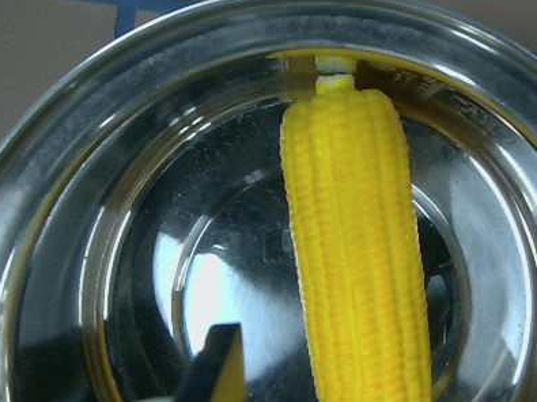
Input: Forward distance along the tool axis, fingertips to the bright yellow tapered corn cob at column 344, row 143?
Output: Approximately 7.1 centimetres
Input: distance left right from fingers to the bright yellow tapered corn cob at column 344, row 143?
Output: 1.6 centimetres left
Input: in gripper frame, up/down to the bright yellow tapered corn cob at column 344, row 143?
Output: 4.1 centimetres up
